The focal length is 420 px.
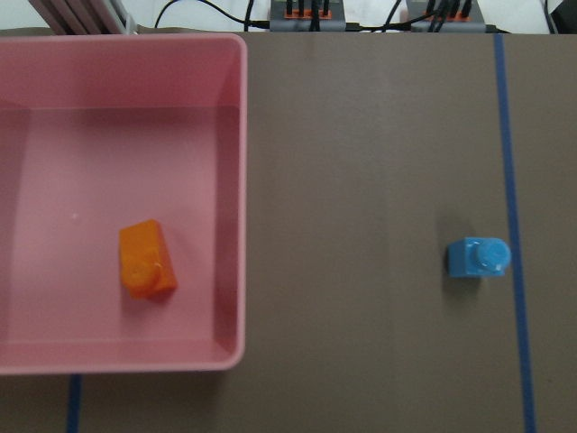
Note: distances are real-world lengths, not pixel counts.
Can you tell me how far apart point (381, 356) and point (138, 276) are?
0.219 metres

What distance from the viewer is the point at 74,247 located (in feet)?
1.236

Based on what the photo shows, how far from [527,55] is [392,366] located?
0.343 m

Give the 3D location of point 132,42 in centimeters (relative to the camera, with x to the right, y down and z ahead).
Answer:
(-11.8, -13.0, 31.5)

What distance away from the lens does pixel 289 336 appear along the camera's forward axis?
0.370 m

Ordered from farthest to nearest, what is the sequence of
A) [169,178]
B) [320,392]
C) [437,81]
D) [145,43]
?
[437,81] → [169,178] → [320,392] → [145,43]

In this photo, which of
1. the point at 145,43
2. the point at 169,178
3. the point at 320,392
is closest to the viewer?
the point at 145,43

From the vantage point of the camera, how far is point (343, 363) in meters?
0.367

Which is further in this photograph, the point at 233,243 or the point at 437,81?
the point at 437,81

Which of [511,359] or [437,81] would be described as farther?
[437,81]

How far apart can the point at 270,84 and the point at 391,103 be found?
12.2cm

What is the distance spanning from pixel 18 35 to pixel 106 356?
33.1 cm

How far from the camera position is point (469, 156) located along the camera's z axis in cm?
40.8

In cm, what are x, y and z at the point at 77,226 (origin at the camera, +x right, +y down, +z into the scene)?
(-19.4, 1.1, 38.0)

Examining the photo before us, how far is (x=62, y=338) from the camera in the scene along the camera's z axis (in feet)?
1.194

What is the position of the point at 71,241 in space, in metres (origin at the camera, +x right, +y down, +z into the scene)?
(-0.198, 0.024, 0.378)

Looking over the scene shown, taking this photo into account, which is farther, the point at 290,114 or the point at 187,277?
the point at 290,114

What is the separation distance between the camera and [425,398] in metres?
0.363

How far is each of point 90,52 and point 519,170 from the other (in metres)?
0.397

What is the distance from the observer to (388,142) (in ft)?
1.339

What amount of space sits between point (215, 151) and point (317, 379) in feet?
0.749

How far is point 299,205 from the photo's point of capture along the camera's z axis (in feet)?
1.290

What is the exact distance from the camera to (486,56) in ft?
1.408
